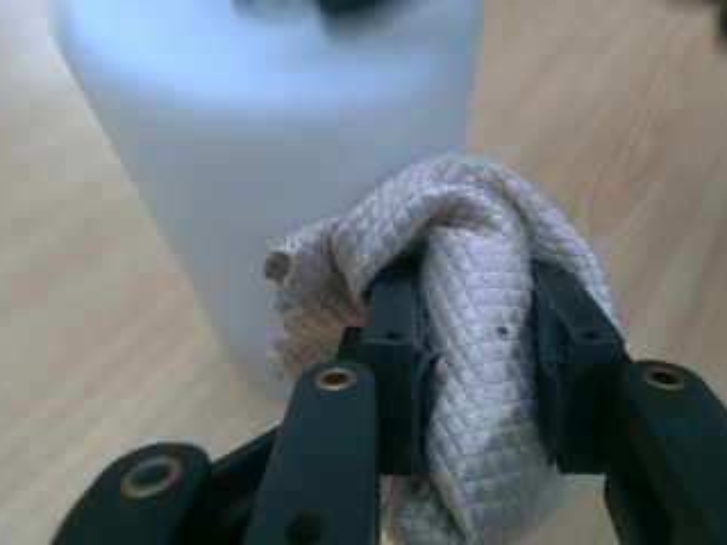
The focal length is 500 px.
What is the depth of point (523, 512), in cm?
8.1
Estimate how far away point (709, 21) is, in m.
0.352
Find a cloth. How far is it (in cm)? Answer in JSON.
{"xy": [457, 210], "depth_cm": 9.4}
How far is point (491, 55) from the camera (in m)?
0.310
